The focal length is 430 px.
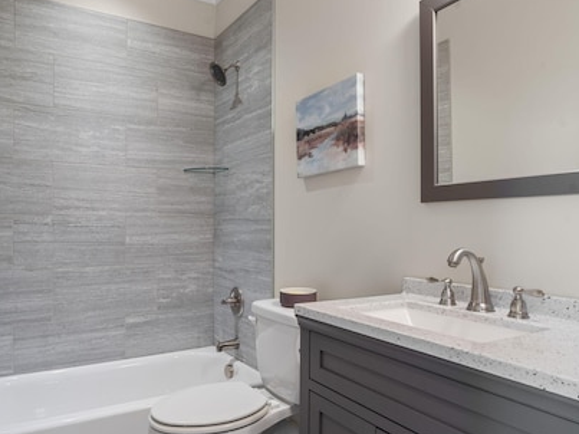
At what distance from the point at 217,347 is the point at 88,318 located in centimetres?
79

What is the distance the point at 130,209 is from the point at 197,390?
1.31 meters

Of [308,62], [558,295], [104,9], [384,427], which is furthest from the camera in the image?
[104,9]

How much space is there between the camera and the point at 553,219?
1225mm

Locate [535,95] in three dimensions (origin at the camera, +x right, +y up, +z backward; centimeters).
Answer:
(68, 33, -130)

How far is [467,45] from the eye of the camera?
1473 millimetres

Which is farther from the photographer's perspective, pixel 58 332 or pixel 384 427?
pixel 58 332

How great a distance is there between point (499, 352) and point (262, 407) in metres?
1.06

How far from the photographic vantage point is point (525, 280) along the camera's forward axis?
1.27 meters

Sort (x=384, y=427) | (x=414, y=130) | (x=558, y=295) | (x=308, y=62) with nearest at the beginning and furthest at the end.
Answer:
(x=384, y=427)
(x=558, y=295)
(x=414, y=130)
(x=308, y=62)

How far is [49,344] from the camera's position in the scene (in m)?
2.32

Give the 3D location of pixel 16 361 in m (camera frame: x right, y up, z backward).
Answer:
(-1.52, -0.80, -2.22)

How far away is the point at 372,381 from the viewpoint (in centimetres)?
106

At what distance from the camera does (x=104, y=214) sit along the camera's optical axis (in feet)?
8.31

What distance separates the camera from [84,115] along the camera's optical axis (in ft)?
8.20

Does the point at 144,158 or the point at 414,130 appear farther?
the point at 144,158

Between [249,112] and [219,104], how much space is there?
448mm

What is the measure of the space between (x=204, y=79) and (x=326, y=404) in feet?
7.82

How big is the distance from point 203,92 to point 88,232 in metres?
1.20

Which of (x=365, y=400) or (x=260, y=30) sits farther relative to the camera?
(x=260, y=30)

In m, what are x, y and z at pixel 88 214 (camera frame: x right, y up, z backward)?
(-1.20, 0.01, -2.49)

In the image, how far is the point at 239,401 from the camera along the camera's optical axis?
1.66m

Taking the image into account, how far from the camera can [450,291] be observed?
1.38m
